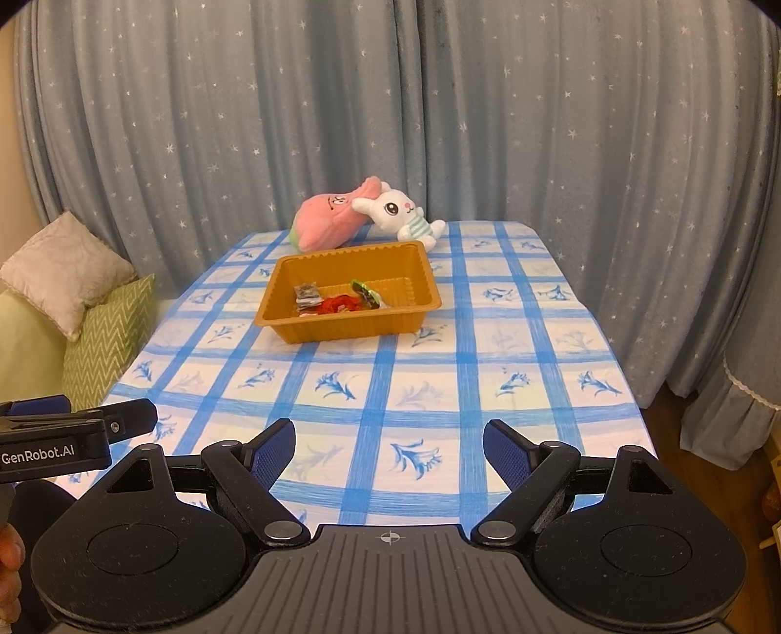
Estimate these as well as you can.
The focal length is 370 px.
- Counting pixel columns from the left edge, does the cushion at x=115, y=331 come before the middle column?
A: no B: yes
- B
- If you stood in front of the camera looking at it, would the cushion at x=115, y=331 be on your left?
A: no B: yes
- A
